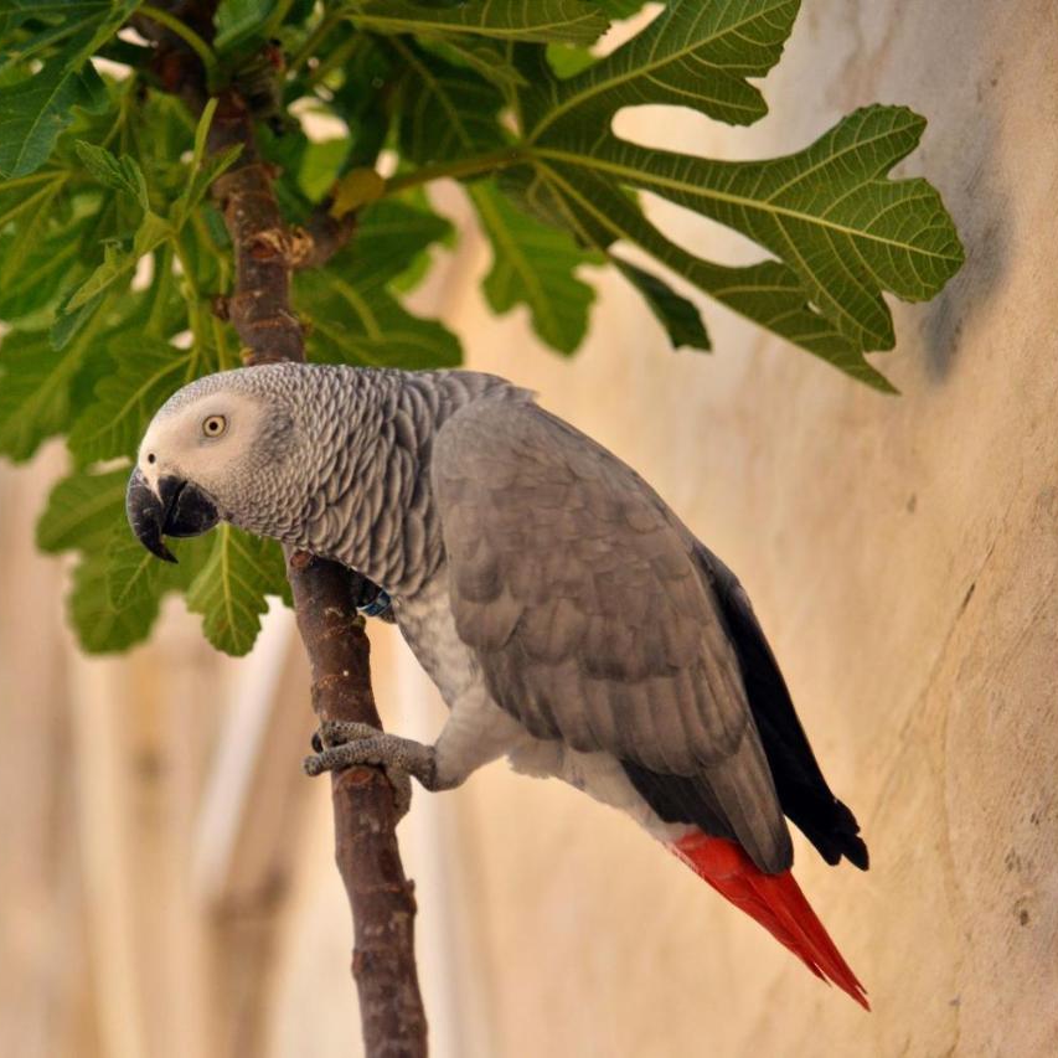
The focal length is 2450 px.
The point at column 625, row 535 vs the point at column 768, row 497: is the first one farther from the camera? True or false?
False.
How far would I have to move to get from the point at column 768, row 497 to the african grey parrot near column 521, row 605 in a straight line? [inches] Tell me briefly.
Best guess: 9.4 in.
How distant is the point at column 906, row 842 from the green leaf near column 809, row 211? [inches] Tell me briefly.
Approximately 8.9 in.
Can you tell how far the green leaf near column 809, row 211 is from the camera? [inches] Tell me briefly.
Approximately 33.0 in.
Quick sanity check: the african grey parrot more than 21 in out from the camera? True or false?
True.
